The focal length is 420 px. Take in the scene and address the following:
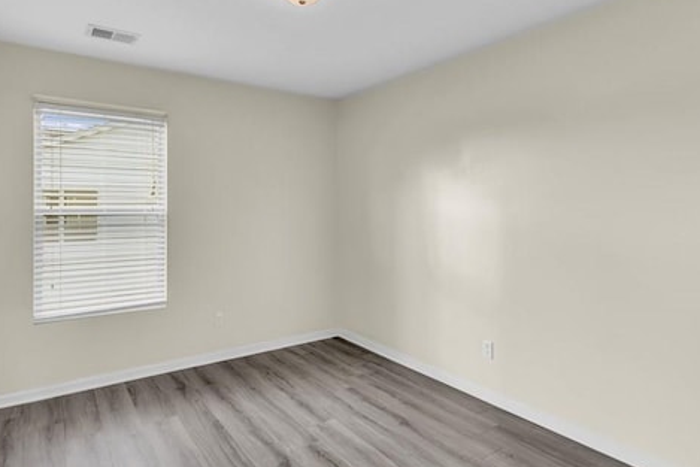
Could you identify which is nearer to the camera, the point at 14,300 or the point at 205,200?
the point at 14,300

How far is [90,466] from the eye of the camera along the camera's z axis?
91.1 inches

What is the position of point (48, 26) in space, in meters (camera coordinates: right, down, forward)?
(-1.99, -1.37, 2.51)

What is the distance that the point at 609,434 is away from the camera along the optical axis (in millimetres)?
2664

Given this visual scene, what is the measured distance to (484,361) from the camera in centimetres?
330

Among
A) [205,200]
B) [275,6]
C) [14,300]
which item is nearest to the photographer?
[275,6]

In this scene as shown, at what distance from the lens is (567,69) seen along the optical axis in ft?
8.89

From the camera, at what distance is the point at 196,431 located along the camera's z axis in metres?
2.71

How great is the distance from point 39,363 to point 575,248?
3.80 meters

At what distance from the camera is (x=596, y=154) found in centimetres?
263

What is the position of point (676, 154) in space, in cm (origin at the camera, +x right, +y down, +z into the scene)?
(170, -42, 233)

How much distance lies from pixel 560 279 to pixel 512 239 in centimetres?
40

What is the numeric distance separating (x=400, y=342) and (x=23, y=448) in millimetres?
2884

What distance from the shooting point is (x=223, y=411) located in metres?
2.99

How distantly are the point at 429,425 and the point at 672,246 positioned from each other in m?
1.77

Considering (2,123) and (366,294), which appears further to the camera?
(366,294)

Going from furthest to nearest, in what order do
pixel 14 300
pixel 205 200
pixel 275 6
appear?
pixel 205 200, pixel 14 300, pixel 275 6

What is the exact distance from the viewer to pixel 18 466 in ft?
7.45

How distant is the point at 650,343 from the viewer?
248 centimetres

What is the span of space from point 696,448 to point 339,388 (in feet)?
7.00

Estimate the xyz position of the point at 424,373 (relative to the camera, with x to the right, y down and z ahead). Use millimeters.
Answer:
(623, 1192, 3764)

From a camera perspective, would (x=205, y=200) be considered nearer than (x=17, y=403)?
No

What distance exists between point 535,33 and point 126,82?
3115 mm
